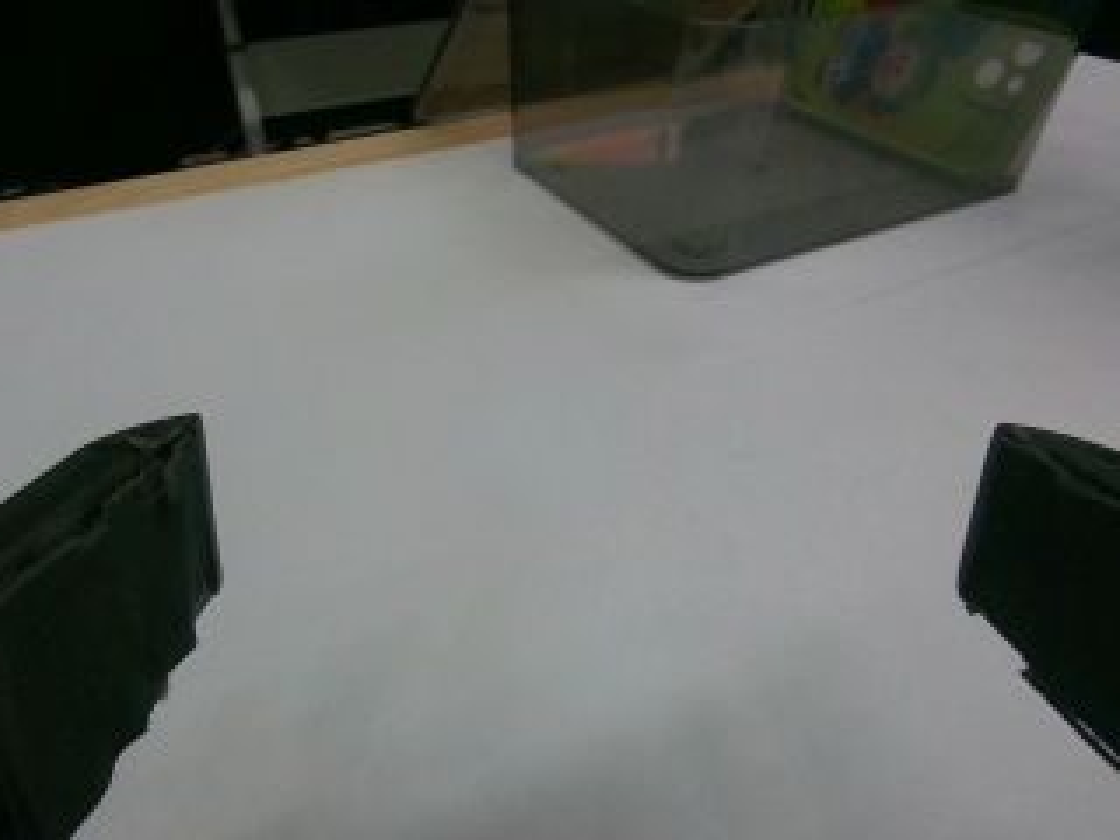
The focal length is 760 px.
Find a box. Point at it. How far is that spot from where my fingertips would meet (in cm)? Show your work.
Where the fingertips would meet: at (582, 471), depth: about 11.4 cm
Box: at (750, 131), depth: about 28.0 cm
Forward = object depth - fingertip depth = 28.0 - 11.4 = 16.6 cm
Right of the fingertips: about 7.6 cm
Down from the fingertips: about -11.5 cm
Straight-line distance = sqrt(forward^2 + right^2 + down^2) = sqrt(16.6^2 + 7.6^2 + (-11.5)^2) = 21.6 cm
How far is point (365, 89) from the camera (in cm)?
161.7
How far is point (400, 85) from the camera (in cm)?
164.4
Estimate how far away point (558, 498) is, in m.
0.22
